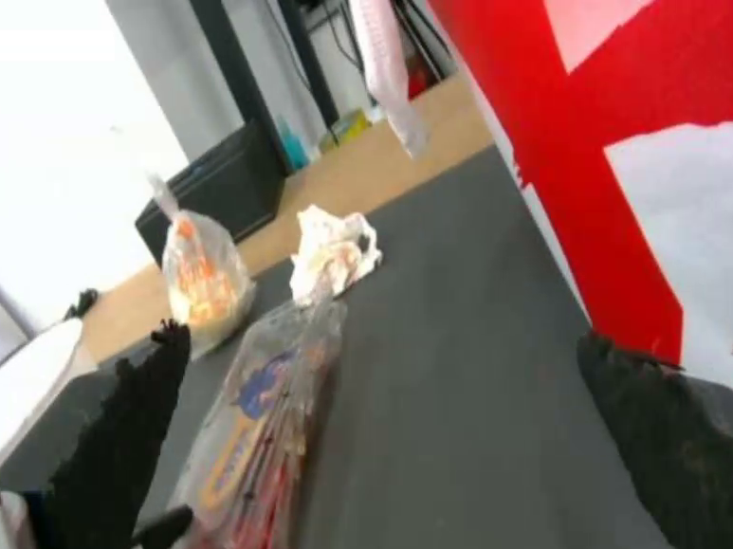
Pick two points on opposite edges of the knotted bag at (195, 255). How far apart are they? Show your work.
Physical size ~ 8.1 cm
Endpoints: (162, 272), (231, 238)
Size in pixels = sqrt((231 - 162)**2 + (272 - 238)**2) = 77 px
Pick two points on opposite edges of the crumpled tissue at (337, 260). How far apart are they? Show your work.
Physical size ~ 8.3 cm
Endpoints: (294, 253), (375, 267)
Size in pixels = sqrt((375 - 294)**2 + (267 - 253)**2) = 82 px
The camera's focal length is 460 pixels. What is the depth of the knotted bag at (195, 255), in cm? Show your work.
Distance = focal length * physical size / size in pixels = 460 * 8.1 / 77 = 48.4 cm
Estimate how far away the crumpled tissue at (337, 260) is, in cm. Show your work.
Distance = focal length * physical size / size in pixels = 460 * 8.3 / 82 = 46.6 cm
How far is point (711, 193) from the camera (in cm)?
12.9
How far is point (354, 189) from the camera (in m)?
0.613
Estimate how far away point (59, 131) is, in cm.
85.6
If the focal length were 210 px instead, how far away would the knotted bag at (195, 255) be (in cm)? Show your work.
Distance = focal length * physical size / size in pixels = 210 * 8.1 / 77 = 22.1 cm
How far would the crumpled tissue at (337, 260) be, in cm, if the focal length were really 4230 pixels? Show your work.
Distance = focal length * physical size / size in pixels = 4230 * 8.3 / 82 = 428.2 cm
